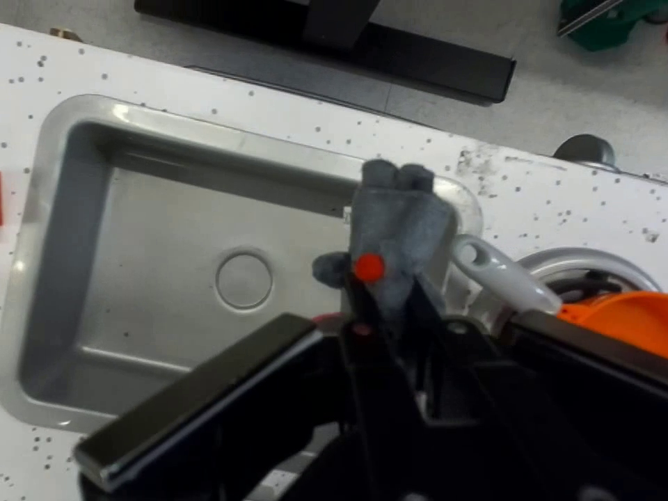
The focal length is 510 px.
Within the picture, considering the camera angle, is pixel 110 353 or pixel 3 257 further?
pixel 110 353

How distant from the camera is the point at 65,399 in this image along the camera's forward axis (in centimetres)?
28.1

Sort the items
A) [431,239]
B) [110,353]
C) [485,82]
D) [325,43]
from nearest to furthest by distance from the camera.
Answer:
[431,239] < [110,353] < [325,43] < [485,82]

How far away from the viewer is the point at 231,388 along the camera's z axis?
3.99 inches

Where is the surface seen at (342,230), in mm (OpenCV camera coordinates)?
(5, -14, 359)

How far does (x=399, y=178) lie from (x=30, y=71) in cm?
21.5

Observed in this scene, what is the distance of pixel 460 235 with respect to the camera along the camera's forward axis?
0.872ft

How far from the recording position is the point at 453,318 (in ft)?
0.45

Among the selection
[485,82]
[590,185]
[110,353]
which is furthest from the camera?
[485,82]

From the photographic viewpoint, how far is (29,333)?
281 millimetres

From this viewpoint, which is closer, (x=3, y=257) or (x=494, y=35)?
(x=3, y=257)

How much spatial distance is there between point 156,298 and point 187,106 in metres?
0.14

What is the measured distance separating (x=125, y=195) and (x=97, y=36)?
0.58 meters

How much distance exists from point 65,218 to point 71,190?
1.7cm

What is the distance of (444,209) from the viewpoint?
163 mm

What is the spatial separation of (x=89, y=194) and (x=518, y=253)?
26.1cm

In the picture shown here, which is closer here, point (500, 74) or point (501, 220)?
point (501, 220)

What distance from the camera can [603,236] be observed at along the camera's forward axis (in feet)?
1.01

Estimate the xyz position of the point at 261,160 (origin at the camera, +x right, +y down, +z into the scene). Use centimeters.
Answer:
(-4.0, -5.0, 28.1)

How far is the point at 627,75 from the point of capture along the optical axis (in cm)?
93.5

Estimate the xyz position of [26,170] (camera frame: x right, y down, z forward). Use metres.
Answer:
(-0.163, -0.043, 0.261)

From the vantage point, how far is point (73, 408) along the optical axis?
277mm

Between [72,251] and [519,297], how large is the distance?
0.850 feet
